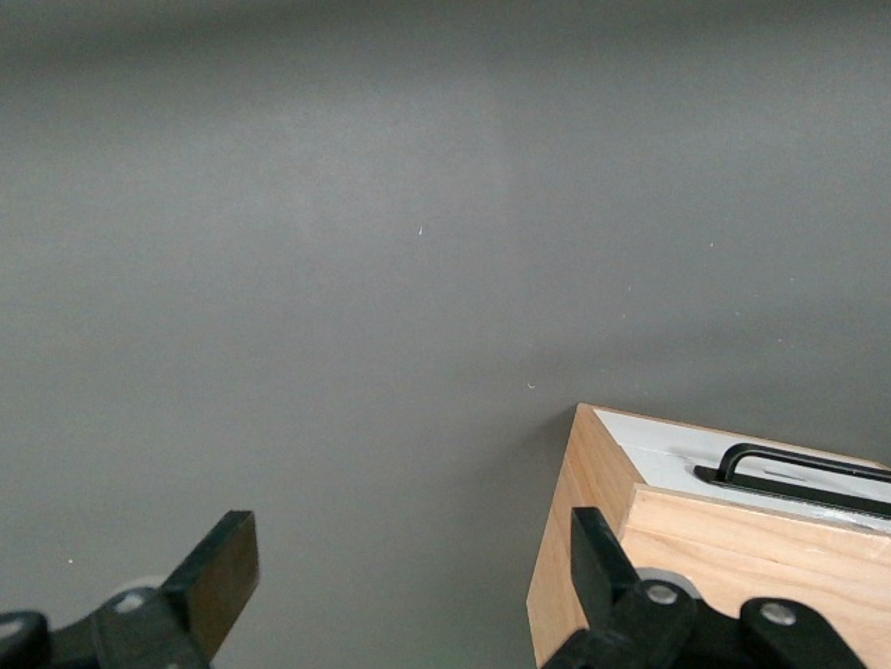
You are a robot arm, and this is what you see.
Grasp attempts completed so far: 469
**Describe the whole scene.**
A plain grey surface with a few tiny pale specks fills most of the view. At the lower right is a light wooden box-like object with a white panel and a black handle. Two dark gripper jaws reach in from the bottom edge.

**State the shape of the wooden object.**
Boxy, with straight edges and angled corners.

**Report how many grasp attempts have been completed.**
469 grasp attempts have been completed so far.

**For the next grasp on the handle at (808, 459), shift left or shift right?**
right

**How far in front of the end effector tip, along its axis, is the handle at (808, 459)?**
0.260m

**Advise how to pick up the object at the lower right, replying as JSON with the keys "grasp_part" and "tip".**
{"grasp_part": "black handle", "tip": "Close the jaws around the raised bar and pull gently, checking whether the panel it is mounted on moves separately from the wooden body."}

